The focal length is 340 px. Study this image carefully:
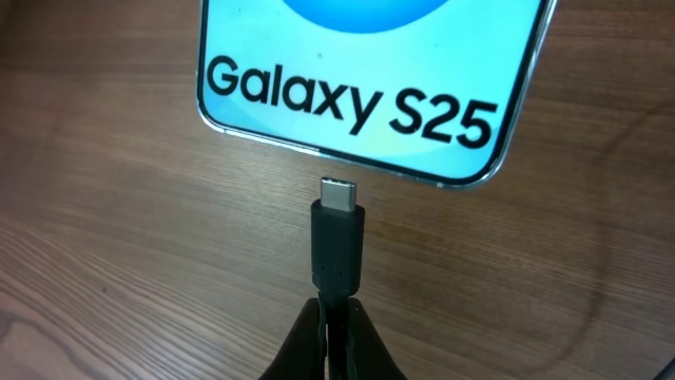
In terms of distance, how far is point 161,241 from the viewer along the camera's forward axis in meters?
0.397

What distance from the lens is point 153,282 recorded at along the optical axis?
38.6 cm

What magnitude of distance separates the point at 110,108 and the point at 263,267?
340mm

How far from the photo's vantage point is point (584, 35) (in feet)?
1.007

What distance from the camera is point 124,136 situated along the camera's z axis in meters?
0.459

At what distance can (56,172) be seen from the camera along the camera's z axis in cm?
48.4

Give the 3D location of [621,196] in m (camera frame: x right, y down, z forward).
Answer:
(0.228, 0.006, 0.269)

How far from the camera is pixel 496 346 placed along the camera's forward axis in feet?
0.887

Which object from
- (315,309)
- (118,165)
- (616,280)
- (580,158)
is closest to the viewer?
(315,309)

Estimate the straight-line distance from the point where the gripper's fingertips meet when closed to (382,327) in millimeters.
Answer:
227

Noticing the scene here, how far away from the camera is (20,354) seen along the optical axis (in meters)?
0.420

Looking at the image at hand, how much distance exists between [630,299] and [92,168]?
23.61 inches

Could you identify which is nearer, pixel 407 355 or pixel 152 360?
pixel 407 355

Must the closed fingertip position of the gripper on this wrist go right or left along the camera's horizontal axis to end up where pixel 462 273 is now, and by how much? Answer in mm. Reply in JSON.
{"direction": "right", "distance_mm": 109}

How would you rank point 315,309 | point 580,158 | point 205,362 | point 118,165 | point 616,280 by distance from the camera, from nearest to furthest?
point 315,309 → point 616,280 → point 580,158 → point 205,362 → point 118,165

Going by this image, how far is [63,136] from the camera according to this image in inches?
19.64

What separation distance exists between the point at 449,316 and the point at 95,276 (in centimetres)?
41.0

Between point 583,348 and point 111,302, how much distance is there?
0.470 m

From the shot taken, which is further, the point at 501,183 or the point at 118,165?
the point at 118,165

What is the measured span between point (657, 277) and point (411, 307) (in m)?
0.181

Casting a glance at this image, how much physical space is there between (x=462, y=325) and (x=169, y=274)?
1.012ft

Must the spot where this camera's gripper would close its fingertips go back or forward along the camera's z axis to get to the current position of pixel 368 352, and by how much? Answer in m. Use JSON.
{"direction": "back", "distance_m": 0.031}

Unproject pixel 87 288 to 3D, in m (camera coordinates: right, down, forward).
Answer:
(-0.301, 0.122, 0.413)

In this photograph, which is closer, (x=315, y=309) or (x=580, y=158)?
(x=315, y=309)

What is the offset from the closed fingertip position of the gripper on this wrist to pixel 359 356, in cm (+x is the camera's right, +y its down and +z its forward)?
(0.5, -0.4, -3.3)

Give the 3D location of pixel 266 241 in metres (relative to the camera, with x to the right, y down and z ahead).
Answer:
(-0.070, 0.054, 0.355)

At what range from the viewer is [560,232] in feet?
0.904
